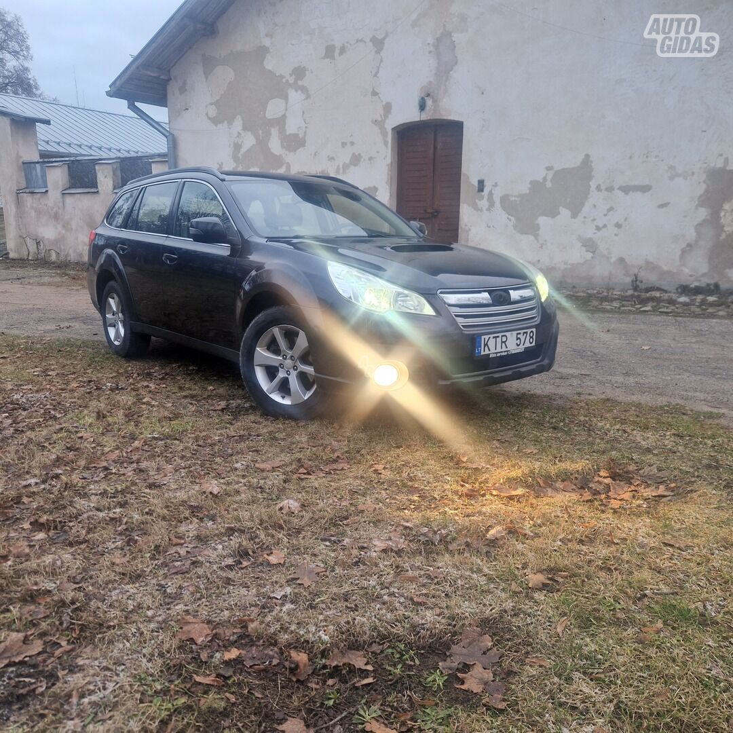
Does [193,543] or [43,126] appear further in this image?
[43,126]

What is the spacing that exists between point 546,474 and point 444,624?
4.86 feet

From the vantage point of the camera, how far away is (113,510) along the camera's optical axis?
3.14 metres

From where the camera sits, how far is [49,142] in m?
25.2

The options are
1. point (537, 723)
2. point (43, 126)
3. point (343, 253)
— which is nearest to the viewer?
point (537, 723)

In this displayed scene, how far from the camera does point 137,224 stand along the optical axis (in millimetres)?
5949

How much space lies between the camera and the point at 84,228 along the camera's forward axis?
16484 millimetres

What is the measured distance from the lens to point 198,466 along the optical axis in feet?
12.2

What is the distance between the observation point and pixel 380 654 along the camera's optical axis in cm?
216

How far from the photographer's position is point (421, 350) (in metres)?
3.86

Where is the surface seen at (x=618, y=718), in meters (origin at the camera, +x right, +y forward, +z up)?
(0.71, 1.88, -0.99)

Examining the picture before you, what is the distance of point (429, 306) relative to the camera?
155 inches

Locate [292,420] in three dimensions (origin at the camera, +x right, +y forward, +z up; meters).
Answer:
(-0.49, 4.41, -0.36)

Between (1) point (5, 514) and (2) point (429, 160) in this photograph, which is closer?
(1) point (5, 514)

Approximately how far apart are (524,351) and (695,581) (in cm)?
206

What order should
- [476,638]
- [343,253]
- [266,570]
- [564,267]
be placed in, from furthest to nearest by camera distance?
[564,267] → [343,253] → [266,570] → [476,638]

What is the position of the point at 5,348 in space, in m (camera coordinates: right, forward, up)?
(-3.73, 6.88, 0.19)

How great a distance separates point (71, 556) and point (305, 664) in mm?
1200

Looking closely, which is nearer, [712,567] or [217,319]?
[712,567]

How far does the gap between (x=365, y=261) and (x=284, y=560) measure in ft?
6.74

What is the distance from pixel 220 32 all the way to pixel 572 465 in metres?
13.4

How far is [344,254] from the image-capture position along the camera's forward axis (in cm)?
425

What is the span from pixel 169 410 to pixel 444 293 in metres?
2.17
